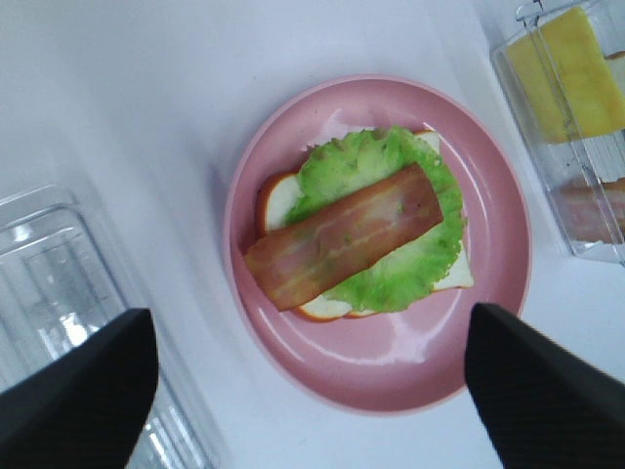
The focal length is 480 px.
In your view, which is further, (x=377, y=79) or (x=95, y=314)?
(x=377, y=79)

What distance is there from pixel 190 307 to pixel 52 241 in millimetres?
83

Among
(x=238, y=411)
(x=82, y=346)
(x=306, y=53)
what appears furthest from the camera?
(x=306, y=53)

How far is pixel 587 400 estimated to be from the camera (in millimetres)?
76

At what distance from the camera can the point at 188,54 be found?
29.3 cm

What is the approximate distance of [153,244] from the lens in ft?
0.917

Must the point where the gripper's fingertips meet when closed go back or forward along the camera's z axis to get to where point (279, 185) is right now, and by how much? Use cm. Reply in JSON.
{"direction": "forward", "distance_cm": 16.4}

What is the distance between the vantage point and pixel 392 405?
296 millimetres

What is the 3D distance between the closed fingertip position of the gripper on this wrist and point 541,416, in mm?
53

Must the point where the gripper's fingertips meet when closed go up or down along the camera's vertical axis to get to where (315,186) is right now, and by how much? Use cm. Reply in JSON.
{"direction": "up", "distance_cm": 4.8}

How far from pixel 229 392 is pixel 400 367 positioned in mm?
111

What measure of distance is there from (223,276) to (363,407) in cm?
11.5

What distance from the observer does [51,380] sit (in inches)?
3.29

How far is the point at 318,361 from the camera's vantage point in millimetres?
298

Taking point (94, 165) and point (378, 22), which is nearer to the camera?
point (94, 165)

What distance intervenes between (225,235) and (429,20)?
0.221 metres

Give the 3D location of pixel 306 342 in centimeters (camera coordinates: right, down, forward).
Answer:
(-0.3, 8.0, 29.8)

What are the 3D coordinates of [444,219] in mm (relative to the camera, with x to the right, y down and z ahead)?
(86, 4, 310)

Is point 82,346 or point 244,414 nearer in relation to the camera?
point 82,346

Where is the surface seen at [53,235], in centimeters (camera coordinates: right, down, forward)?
(-13.9, 1.2, 26.2)

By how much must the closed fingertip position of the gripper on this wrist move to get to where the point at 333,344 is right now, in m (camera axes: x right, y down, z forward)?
(0.014, 0.052, 0.185)

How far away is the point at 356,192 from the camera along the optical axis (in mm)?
289

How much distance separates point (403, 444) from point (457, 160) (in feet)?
0.639

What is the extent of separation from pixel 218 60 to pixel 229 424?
220 millimetres

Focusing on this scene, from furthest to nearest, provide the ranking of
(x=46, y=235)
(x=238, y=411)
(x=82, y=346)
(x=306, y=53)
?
(x=306, y=53), (x=238, y=411), (x=46, y=235), (x=82, y=346)

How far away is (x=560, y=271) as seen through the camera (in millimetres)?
378

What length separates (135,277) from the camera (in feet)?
0.902
